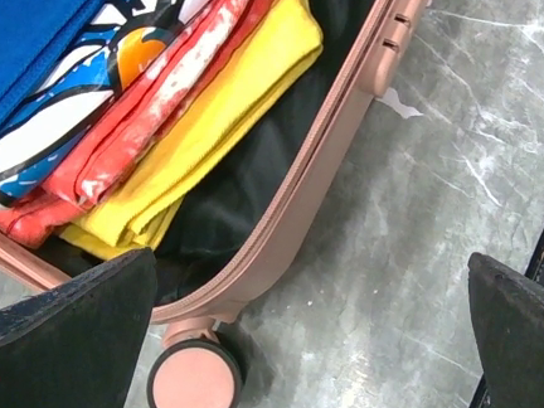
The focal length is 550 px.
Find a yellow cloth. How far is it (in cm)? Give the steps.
Pixel: (127, 222)
Endpoints: (95, 253), (312, 15)
Span in pixels = √((312 - 95)² + (253 - 15)²) = 322 px
True span ≈ 20.4 cm
Depth = focal length · true span / span in pixels = 550 · 20.4 / 322 = 34.8 cm
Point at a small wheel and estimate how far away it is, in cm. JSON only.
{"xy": [194, 378], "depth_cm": 31.7}
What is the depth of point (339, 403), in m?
0.345
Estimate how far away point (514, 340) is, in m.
0.110
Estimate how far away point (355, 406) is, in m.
0.342
